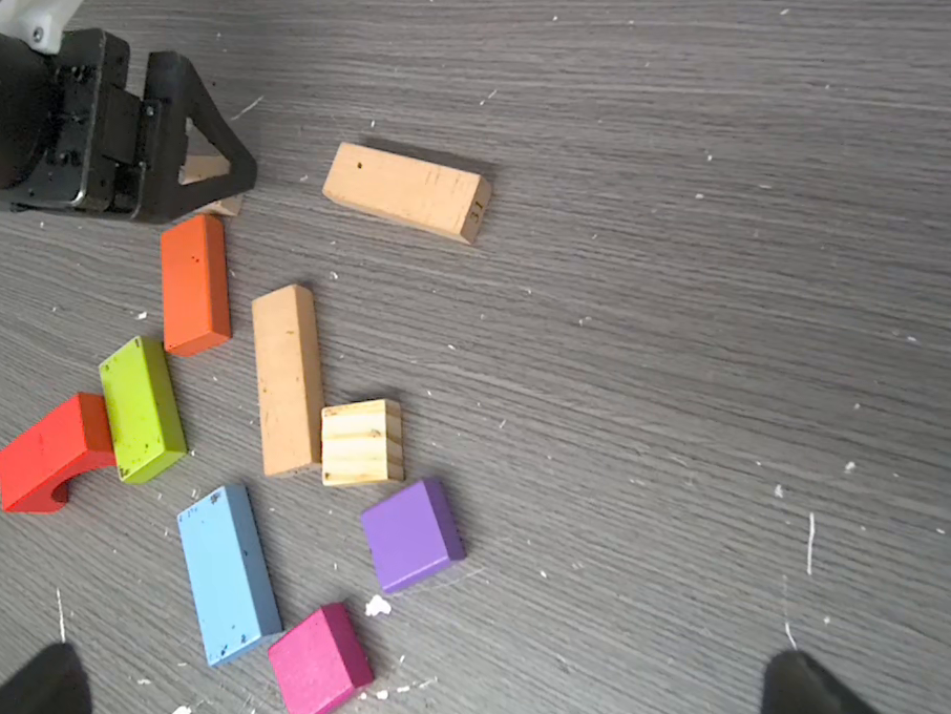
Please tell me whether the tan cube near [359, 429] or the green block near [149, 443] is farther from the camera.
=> green block
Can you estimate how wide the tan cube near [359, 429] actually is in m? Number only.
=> 0.033
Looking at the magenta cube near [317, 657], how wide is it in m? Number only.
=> 0.033
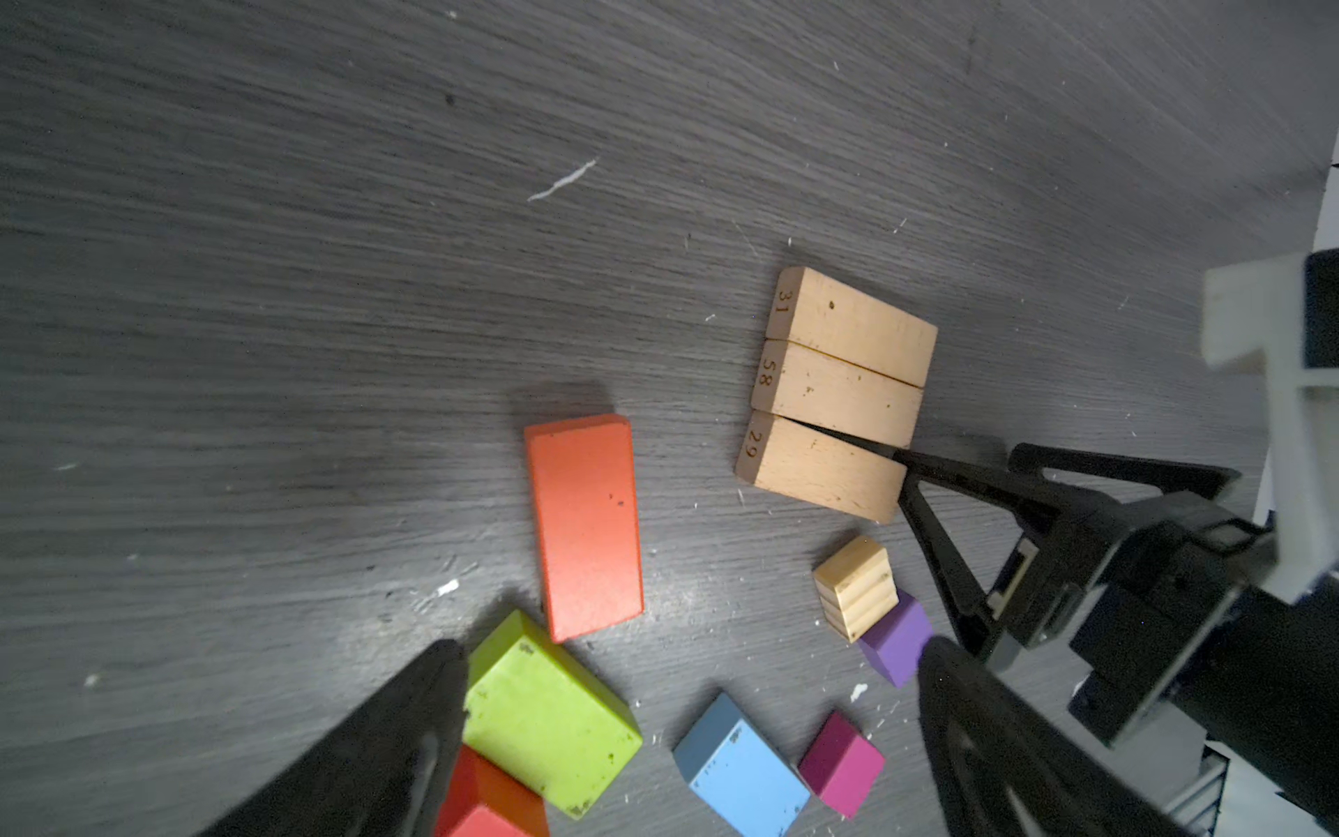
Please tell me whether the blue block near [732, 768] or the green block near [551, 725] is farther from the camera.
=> blue block
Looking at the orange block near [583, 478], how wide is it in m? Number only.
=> 0.030
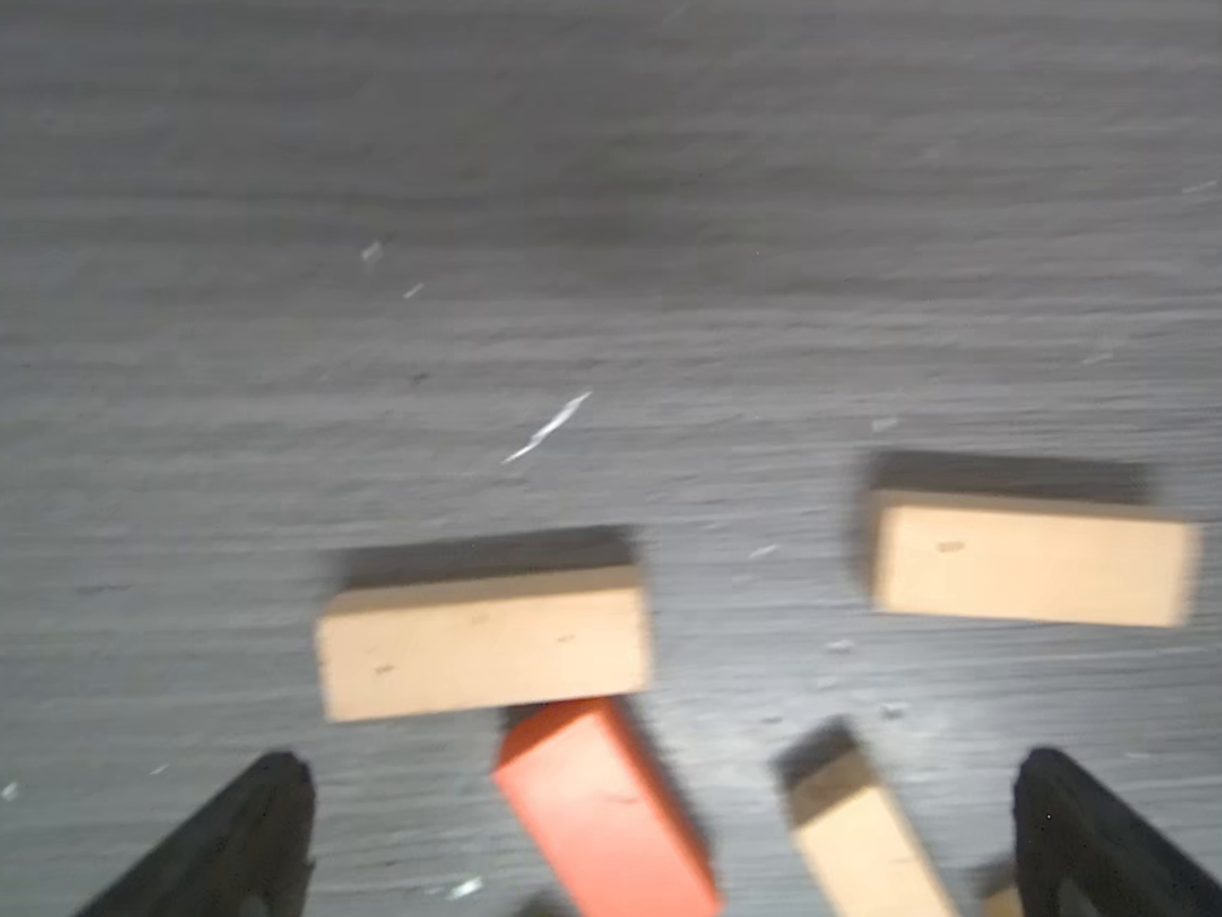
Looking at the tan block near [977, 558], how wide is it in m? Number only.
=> 0.027
